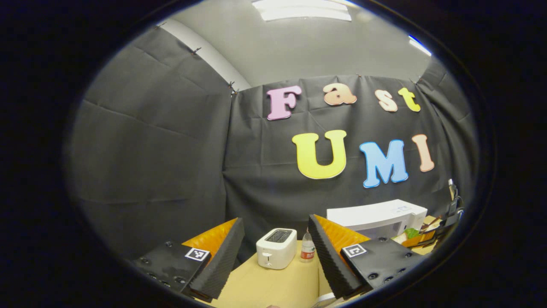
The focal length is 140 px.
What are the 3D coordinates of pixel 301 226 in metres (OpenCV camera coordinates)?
(0.166, 0.470, 0.700)

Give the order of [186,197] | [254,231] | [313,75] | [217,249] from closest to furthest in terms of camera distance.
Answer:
[217,249] < [186,197] < [254,231] < [313,75]

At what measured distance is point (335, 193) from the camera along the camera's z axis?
70.7cm

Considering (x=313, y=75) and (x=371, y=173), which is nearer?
(x=371, y=173)

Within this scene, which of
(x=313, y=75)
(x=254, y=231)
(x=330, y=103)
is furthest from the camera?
(x=313, y=75)

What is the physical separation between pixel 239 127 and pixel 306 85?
708 millimetres

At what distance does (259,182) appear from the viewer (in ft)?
2.68

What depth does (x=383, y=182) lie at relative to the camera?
24.71 inches

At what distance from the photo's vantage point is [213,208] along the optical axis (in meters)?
0.73

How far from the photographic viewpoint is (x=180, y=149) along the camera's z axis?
613mm

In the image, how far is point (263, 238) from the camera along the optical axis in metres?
0.50

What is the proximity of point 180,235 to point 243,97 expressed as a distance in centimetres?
130.1

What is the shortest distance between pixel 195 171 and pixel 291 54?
246.1 cm

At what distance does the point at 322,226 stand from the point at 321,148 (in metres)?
0.75

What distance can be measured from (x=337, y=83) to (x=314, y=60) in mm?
1539

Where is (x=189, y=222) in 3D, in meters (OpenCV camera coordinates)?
(-0.454, 0.404, 0.550)

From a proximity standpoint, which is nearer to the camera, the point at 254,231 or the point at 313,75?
the point at 254,231

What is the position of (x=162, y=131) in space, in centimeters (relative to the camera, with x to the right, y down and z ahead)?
(-57.3, -14.2, 51.7)

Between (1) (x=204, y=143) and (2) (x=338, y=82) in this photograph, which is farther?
(2) (x=338, y=82)

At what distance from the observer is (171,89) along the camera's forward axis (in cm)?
55.5

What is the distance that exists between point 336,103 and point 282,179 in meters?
0.73

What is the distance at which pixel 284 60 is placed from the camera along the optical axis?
1.86m

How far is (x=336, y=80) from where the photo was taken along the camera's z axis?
37.22 inches
